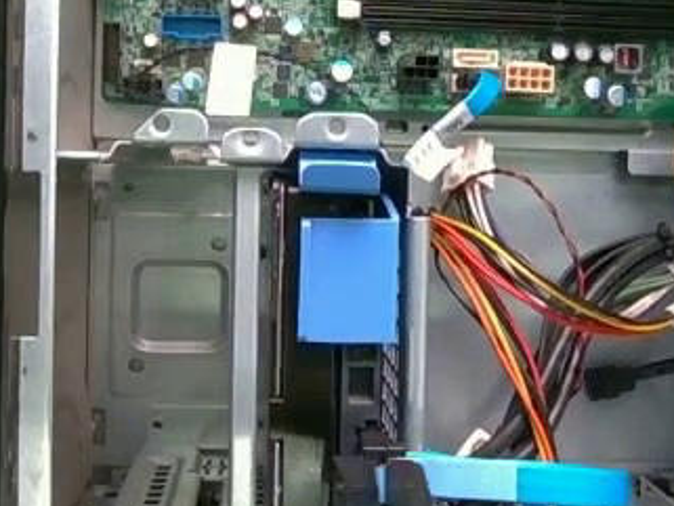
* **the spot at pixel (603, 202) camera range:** 0.34 meters
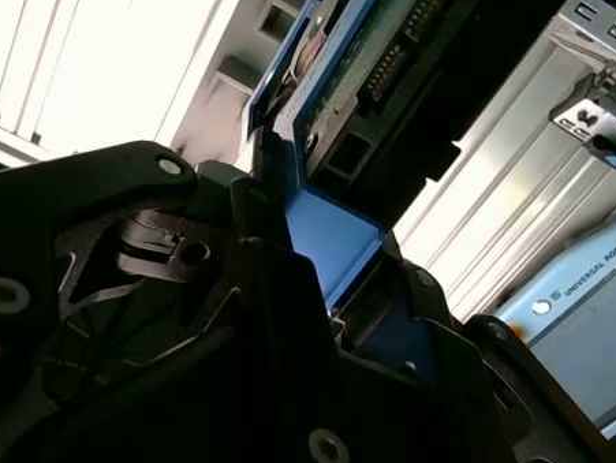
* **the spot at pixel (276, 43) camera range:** 0.41 meters
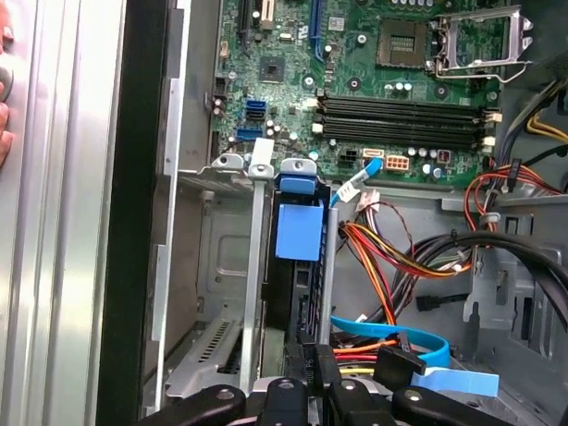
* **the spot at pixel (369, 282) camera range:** 0.33 meters
